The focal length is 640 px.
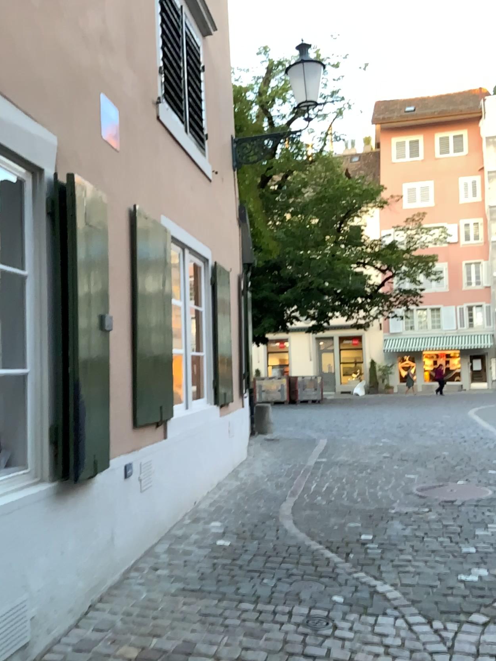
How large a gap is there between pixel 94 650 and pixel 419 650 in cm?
144

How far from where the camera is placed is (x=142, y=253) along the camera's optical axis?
431 centimetres

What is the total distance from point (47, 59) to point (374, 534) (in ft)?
11.9

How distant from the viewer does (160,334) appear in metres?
4.58

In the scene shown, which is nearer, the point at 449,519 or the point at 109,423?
the point at 109,423

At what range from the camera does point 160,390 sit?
453 cm

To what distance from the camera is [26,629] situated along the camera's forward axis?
2.67 meters

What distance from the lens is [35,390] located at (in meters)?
3.05

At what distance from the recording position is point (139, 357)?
4.15 meters

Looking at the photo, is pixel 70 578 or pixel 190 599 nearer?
pixel 70 578

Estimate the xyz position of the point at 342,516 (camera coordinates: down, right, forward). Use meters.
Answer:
(1.44, 0.73, 4.96)

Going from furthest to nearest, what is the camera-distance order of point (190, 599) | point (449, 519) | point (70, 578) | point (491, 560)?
point (449, 519) > point (491, 560) > point (190, 599) > point (70, 578)

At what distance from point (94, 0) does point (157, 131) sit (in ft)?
4.23

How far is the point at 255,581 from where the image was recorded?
11.8 feet

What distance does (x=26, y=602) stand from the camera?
2.66 metres

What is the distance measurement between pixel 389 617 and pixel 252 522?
5.62 ft

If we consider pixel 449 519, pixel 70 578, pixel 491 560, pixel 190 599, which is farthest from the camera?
pixel 449 519

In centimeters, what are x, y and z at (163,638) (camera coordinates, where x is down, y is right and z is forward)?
(142, -39, 293)

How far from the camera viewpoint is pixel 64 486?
10.0ft

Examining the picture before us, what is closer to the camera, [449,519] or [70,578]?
[70,578]

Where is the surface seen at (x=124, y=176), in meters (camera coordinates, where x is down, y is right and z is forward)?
(-1.01, -0.80, 4.13)

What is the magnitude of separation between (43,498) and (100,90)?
2.39 meters

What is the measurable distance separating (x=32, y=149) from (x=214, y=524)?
9.71 ft
